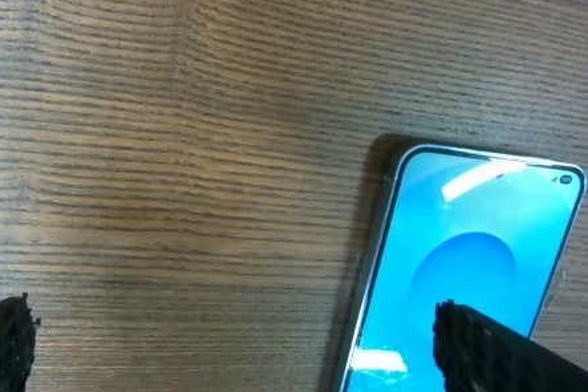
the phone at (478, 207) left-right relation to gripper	right
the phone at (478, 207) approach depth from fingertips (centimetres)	4.8
